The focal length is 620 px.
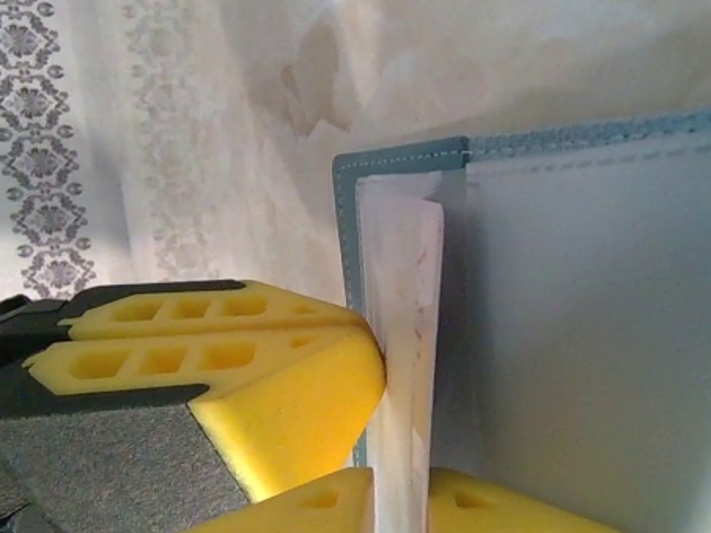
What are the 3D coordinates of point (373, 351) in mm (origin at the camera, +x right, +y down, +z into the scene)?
(4, 17, 123)

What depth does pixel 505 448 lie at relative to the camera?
4.10 inches

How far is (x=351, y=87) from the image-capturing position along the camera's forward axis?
0.143 meters

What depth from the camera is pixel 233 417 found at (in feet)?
0.332

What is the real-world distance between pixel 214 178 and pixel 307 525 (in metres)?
0.222

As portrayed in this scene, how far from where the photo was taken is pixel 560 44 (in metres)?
0.083

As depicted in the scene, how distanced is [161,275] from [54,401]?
398 millimetres

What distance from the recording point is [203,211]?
307mm

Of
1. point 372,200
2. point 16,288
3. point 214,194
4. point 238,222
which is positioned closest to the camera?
point 372,200

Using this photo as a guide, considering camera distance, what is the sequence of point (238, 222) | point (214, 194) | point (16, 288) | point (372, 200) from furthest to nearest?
point (16, 288), point (214, 194), point (238, 222), point (372, 200)

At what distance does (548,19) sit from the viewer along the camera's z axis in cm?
8.4

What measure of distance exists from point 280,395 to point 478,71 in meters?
0.064

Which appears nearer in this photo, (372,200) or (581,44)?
(581,44)

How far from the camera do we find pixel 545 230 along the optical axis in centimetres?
8.8

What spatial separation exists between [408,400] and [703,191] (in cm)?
6.7

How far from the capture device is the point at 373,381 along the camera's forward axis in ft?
0.403

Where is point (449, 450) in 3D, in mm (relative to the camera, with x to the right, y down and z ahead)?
(19, 37, 122)

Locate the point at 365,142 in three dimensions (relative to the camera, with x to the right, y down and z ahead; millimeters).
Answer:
(3, -28, 140)

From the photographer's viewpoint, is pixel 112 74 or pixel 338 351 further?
pixel 112 74

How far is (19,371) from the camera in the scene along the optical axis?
0.116 metres

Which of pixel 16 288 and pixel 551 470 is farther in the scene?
pixel 16 288

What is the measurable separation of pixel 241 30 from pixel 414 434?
0.155 m
